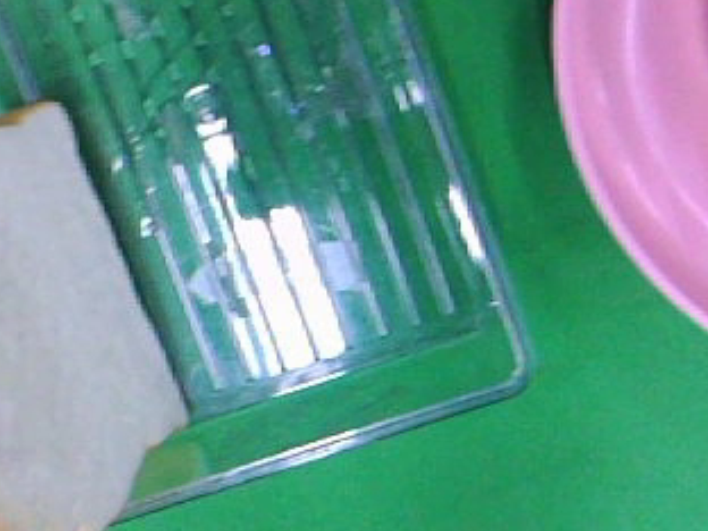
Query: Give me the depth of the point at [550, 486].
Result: ~360 mm
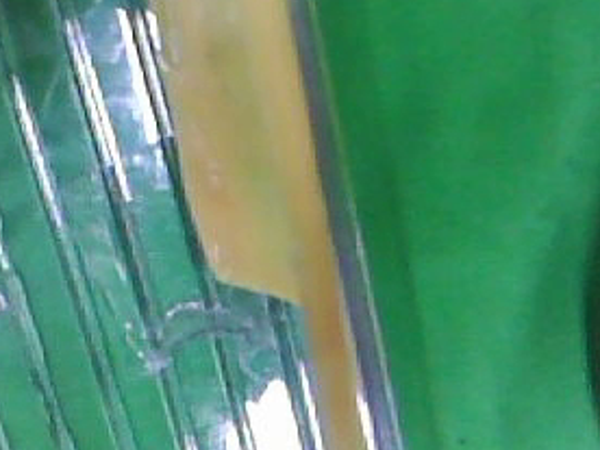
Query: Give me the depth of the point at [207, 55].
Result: ~167 mm
